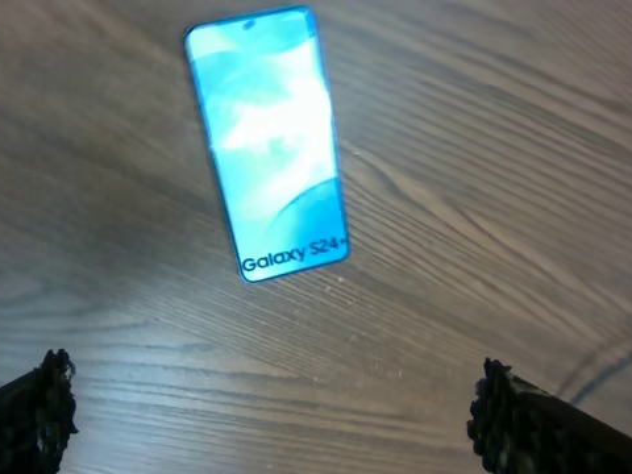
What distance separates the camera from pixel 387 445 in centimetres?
35.9

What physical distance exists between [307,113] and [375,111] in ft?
0.157

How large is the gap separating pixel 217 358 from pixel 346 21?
0.770 ft

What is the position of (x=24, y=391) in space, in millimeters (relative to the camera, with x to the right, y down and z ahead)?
(-54, 28, 74)

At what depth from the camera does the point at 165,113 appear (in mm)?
243

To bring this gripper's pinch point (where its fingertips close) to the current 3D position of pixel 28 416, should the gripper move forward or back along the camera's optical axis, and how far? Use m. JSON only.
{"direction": "back", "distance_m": 0.020}

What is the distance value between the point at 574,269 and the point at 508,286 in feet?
0.196

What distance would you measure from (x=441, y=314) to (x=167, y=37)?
0.268m

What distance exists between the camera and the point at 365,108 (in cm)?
27.6

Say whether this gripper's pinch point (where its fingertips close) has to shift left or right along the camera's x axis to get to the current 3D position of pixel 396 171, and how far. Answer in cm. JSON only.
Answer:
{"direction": "right", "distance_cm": 6.3}

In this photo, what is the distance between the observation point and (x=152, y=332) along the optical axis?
0.910ft

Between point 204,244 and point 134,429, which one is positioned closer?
point 204,244

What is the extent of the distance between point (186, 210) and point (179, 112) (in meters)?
0.059

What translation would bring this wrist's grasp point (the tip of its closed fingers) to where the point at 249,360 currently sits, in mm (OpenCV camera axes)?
(-39, 54, 208)

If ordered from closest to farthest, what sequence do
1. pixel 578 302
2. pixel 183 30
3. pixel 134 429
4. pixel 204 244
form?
pixel 183 30, pixel 204 244, pixel 134 429, pixel 578 302

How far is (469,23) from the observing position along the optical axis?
0.919 feet

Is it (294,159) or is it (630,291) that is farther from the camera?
(630,291)

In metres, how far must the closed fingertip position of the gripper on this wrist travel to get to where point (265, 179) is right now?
0.183

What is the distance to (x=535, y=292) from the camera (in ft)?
1.166

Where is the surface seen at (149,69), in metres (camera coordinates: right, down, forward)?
(-0.095, -0.095, 0.235)

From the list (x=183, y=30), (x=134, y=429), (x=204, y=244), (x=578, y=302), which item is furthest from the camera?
(x=578, y=302)

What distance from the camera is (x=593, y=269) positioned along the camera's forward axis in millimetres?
365

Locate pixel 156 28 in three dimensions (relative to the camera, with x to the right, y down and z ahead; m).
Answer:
(-0.089, -0.116, 0.230)

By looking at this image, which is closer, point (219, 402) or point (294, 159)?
point (294, 159)

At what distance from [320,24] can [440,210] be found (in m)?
0.148

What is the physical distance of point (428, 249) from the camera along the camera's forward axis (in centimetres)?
31.7

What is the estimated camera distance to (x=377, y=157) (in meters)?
0.287
